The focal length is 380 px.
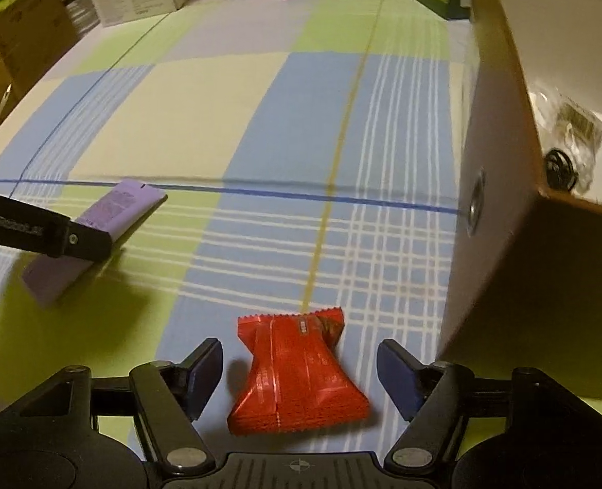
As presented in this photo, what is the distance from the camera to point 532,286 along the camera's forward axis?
8.8 centimetres

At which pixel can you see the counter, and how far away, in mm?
(300,115), 277 mm

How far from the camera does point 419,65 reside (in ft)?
0.99

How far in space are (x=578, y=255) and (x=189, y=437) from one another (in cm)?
9.1

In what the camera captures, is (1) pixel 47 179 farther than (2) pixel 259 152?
Yes

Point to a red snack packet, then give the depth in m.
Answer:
(294,377), 0.125 m

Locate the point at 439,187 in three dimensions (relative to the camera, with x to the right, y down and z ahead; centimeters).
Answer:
(8.5, -3.5, 22.4)

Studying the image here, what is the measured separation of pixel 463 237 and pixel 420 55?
8.98 inches

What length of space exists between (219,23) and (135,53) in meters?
0.11

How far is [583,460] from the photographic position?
45 millimetres

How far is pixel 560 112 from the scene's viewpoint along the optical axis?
213 millimetres

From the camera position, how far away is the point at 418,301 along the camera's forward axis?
7.30 inches

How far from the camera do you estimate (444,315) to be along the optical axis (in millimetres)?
175

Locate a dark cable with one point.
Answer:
(559, 170)

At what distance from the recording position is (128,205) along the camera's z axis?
23.7cm

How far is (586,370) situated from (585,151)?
6.15 inches

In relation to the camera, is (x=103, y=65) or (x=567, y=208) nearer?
(x=567, y=208)

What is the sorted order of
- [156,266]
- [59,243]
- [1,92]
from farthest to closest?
[1,92] > [156,266] > [59,243]

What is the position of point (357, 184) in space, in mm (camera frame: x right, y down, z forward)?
(34, -37, 232)

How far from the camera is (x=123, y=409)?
0.270 feet

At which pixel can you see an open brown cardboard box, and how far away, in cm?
(531, 284), 8.8 cm
